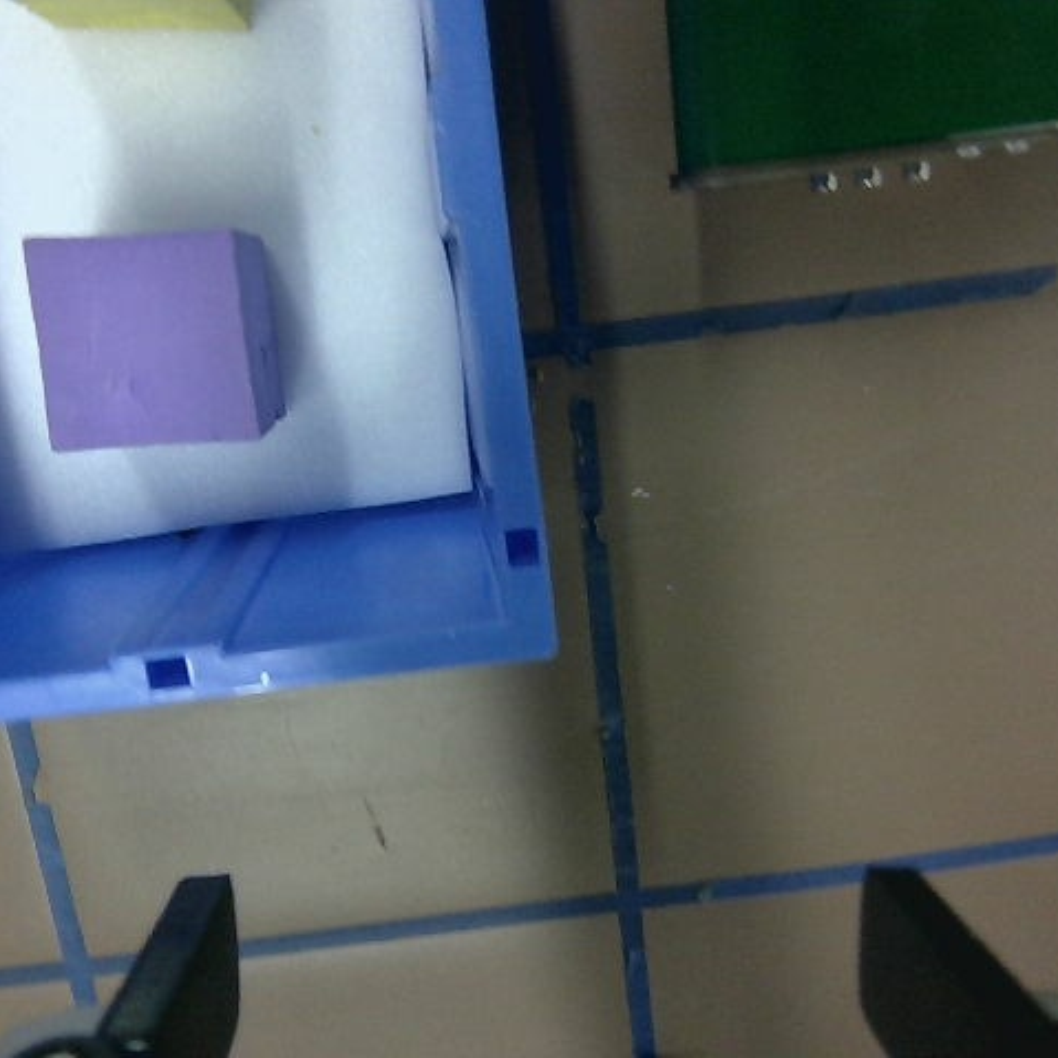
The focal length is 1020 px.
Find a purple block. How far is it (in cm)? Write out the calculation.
Position in the image: (153, 323)
Endpoints: (41, 345), (273, 331)
Span in pixels = √((273 - 41)² + (345 - 331)²) = 232 px
Actual span ≈ 7.0 cm
Distance from the camera = focal length · actual span / span in pixels = 1020 · 7.0 / 232 = 30.8 cm
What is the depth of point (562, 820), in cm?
43.5
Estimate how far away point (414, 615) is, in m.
0.278
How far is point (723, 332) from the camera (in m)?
0.385
